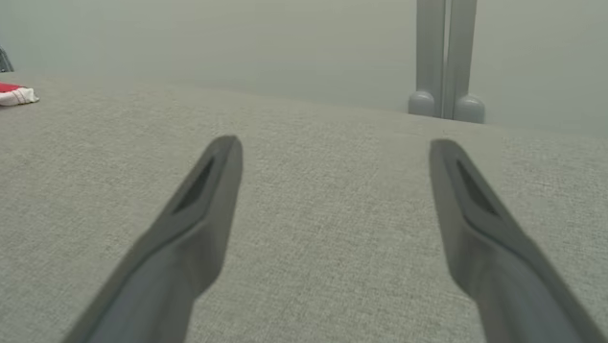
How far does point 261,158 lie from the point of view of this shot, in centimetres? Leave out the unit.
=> 35.0
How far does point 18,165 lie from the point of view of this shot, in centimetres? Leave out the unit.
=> 37.4
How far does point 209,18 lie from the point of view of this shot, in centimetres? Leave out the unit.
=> 77.7
